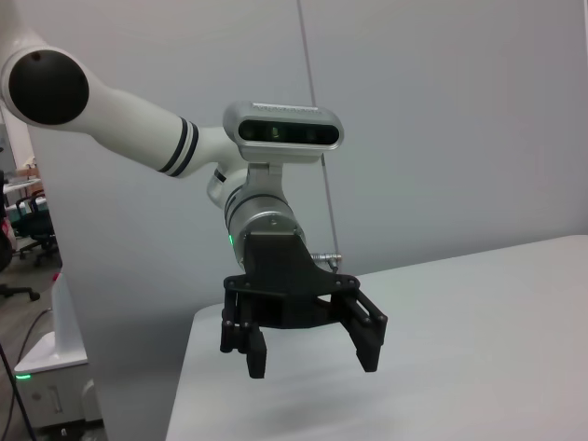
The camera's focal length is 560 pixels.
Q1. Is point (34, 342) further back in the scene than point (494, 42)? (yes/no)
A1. Yes.

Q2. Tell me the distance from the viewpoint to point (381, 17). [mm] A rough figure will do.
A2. 873 mm.

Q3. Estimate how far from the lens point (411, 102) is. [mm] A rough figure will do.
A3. 904 mm.

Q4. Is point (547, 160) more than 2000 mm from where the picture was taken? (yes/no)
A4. No.

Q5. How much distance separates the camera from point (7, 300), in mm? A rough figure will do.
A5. 3137 mm.

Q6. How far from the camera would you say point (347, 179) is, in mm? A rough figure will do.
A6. 922 mm.

